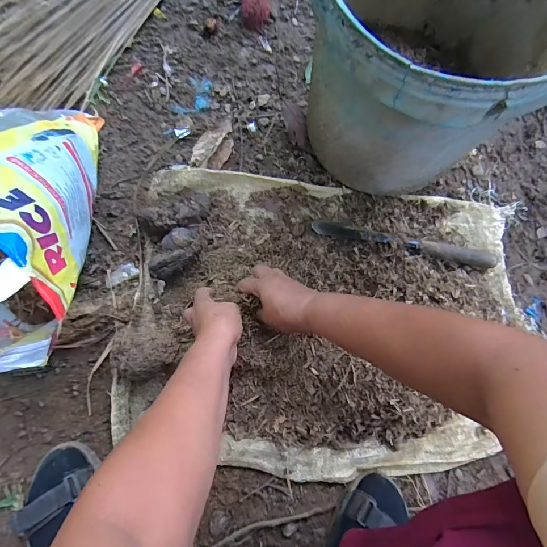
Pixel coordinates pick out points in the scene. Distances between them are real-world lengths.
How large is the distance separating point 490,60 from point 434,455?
1.887ft

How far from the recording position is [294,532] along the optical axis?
49.3cm

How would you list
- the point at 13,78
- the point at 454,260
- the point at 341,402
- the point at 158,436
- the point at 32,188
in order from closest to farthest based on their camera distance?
the point at 158,436
the point at 32,188
the point at 341,402
the point at 454,260
the point at 13,78

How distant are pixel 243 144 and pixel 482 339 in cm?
49.8

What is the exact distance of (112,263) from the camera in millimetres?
575

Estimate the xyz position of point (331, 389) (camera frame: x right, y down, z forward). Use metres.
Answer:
(0.080, 0.161, 0.503)

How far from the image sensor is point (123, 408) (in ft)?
1.682

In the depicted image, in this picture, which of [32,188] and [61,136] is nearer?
[32,188]

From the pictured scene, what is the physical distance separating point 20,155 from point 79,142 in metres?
0.123

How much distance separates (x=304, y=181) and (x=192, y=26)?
1.255ft

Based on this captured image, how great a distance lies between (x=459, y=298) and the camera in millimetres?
545

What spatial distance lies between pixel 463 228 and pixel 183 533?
577 mm

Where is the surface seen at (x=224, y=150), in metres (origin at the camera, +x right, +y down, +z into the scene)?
(-0.082, -0.209, 0.613)

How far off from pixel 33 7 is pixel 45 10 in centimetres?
2.8

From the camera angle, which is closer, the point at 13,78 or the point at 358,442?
the point at 358,442

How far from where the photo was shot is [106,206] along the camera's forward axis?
23.72 inches

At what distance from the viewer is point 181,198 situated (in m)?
0.563

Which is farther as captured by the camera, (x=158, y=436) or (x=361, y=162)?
(x=361, y=162)

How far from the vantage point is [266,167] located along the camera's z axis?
625 mm

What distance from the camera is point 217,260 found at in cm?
54.1

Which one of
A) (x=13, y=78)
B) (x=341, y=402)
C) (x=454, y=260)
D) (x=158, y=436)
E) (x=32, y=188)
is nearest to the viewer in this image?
(x=158, y=436)

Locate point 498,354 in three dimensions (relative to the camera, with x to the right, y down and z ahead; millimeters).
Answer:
(152, 55, 245)

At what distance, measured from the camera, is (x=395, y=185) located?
1.817 ft
